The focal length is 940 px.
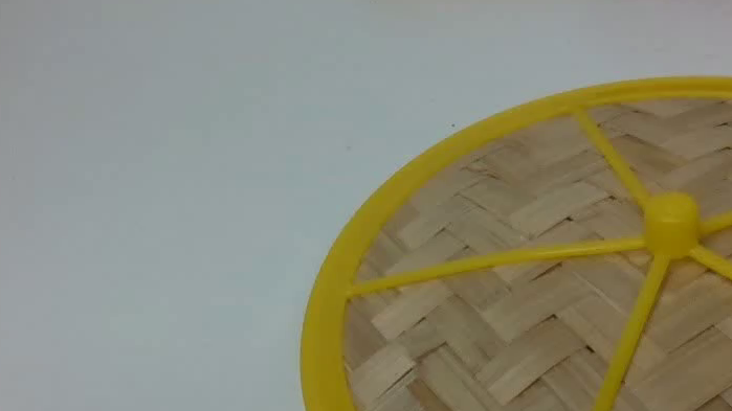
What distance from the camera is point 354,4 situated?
0.462 m

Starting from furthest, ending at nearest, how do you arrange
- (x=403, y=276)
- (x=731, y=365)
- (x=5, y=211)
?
(x=5, y=211) → (x=403, y=276) → (x=731, y=365)

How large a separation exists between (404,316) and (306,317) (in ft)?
0.118

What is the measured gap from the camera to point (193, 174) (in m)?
0.385

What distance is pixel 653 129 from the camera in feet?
1.069

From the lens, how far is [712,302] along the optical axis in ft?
0.832

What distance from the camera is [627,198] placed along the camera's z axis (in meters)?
0.292

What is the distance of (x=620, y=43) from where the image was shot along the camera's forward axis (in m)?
0.397

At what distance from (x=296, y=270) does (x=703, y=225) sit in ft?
0.441

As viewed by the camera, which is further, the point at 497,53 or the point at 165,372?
the point at 497,53

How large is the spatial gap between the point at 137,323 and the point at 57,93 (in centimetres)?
17.3

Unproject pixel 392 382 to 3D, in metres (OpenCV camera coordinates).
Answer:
(0.008, 0.051, 0.270)

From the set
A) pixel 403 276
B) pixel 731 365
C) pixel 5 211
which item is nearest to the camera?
pixel 731 365

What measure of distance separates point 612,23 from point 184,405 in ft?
0.792

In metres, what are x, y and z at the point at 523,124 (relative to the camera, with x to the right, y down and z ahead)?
(0.058, -0.029, 0.355)

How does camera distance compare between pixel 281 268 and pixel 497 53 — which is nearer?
pixel 281 268

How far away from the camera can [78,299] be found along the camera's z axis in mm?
339

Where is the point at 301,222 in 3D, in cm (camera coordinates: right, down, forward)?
(-2.4, 0.6, 35.0)

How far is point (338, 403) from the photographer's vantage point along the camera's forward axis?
0.271m

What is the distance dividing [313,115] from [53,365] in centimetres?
15.0

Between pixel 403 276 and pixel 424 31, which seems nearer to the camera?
pixel 403 276

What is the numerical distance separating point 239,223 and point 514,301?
0.125 m

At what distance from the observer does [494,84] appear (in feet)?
1.285
